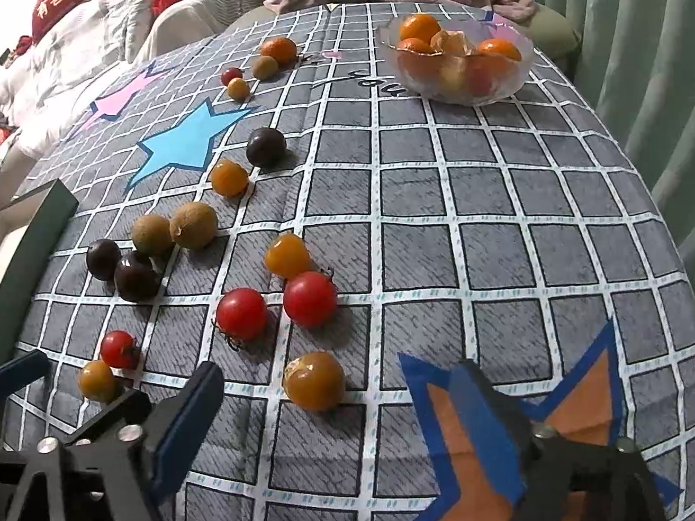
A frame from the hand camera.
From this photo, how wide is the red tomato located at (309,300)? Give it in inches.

0.8 in

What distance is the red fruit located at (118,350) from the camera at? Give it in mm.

131 mm

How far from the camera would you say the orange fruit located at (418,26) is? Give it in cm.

20.0 cm

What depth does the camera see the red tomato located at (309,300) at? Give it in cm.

12.7 cm

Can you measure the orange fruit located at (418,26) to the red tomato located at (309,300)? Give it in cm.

24.0 cm

